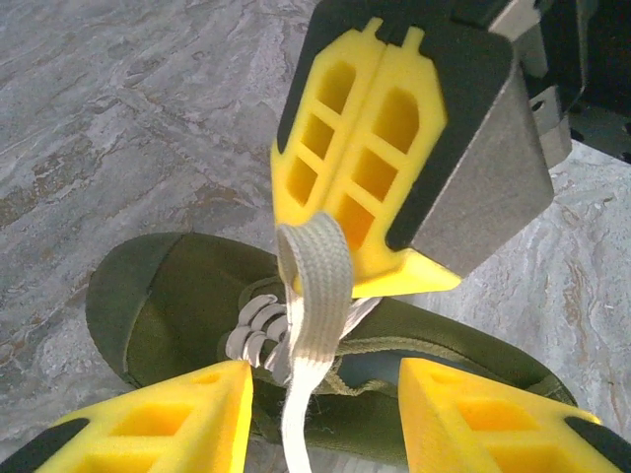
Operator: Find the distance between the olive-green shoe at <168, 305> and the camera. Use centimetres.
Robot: 21.1 centimetres
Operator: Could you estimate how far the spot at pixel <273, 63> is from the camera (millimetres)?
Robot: 386 millimetres
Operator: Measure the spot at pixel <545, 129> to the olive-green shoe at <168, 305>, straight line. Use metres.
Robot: 0.194 metres
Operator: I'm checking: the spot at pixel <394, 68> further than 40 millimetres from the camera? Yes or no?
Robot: yes
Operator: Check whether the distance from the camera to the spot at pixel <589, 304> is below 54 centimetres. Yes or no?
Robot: yes
